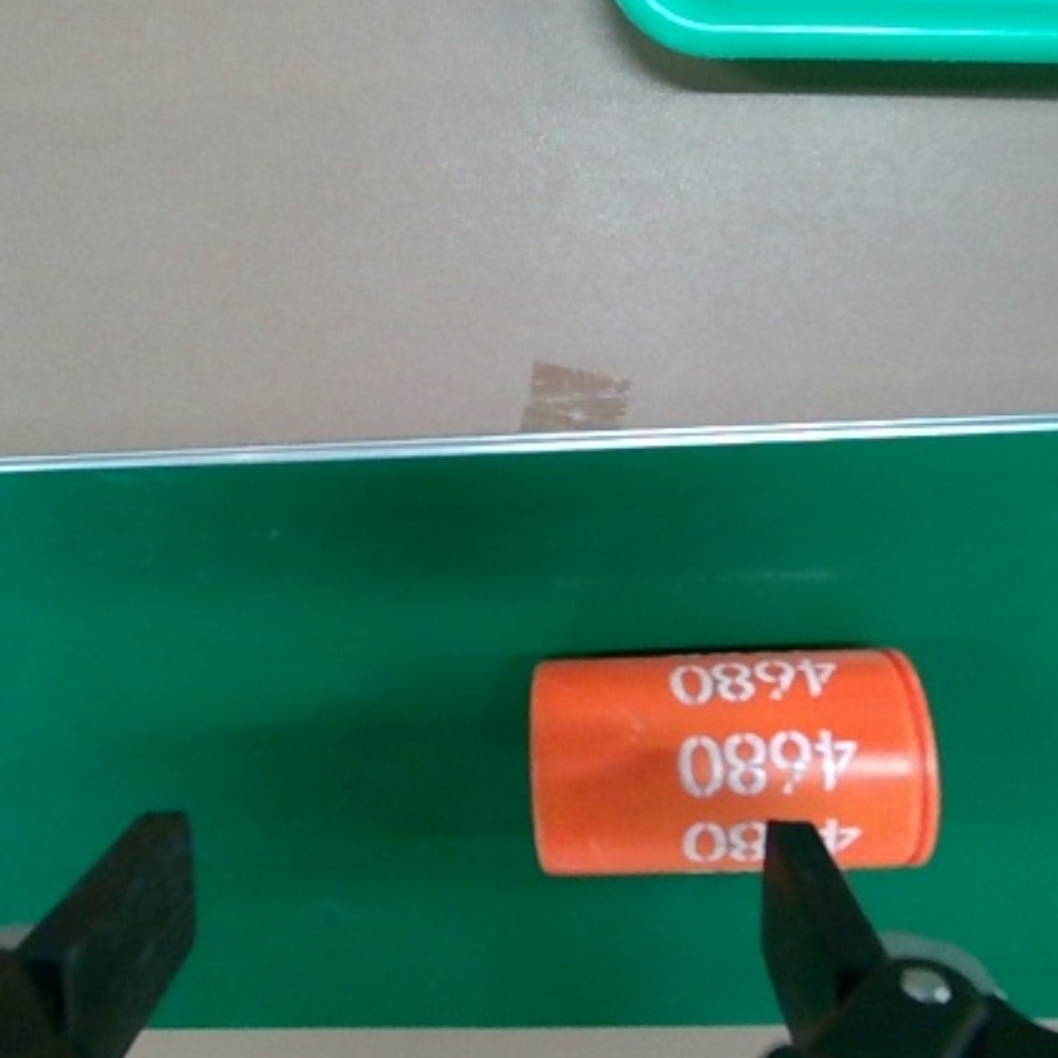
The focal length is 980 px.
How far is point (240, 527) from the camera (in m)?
0.227
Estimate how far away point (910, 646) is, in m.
0.224
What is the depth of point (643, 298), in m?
0.284
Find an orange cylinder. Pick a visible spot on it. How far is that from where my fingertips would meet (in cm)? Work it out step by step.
Where the fingertips would meet: pixel (486, 845), depth ~ 16.4 cm
Orange cylinder: pixel (663, 756), depth ~ 20.0 cm
Forward = object depth - fingertip depth = 20.0 - 16.4 = 3.6 cm
Right of the fingertips ~ 3.4 cm
Down from the fingertips ~ -0.5 cm
Distance = sqrt(forward**2 + right**2 + down**2) = sqrt(3.6**2 + 3.4**2 + (-0.5)**2) = 5.0 cm
